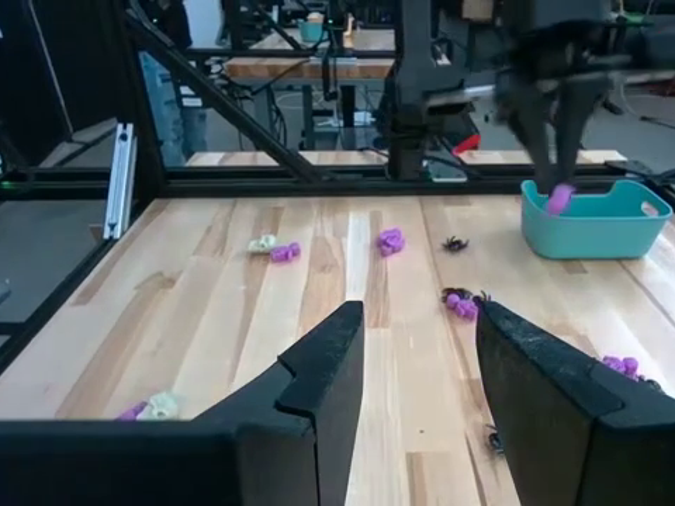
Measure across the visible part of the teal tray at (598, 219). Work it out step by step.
Real size ~ 15.2 cm
Edges: (522, 219), (668, 219)
Size in the image = 668 - 522 = 146 px
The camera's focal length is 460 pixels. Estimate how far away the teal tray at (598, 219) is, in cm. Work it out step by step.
Distance from the camera = focal length * real size / size in the image = 460 * 15.2 / 146 = 47.9 cm
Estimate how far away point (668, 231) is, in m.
0.579
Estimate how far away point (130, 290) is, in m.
0.459
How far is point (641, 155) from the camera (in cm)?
327.2
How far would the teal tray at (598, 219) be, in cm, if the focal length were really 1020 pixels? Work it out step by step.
Distance from the camera = focal length * real size / size in the image = 1020 * 15.2 / 146 = 106.2 cm
